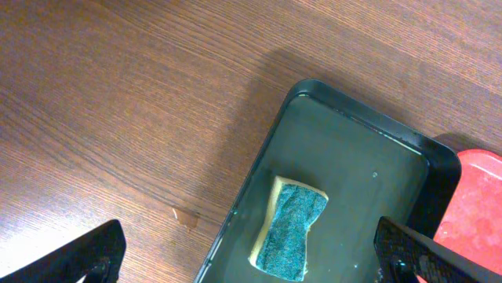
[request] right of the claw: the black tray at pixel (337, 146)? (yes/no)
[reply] Yes.
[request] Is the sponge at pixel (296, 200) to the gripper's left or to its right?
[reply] Right, no doubt.
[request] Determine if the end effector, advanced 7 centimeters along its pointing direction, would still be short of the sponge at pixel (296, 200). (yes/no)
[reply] Yes.
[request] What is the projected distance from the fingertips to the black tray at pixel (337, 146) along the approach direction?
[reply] Approximately 7.2 inches.
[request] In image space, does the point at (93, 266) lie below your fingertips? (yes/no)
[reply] Yes.
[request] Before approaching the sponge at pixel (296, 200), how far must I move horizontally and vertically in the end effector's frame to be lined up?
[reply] Go 1.8 inches right and 3.5 inches down.
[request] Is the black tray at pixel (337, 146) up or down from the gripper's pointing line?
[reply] The gripper should go down.
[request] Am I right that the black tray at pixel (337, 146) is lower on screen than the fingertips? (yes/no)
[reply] No.
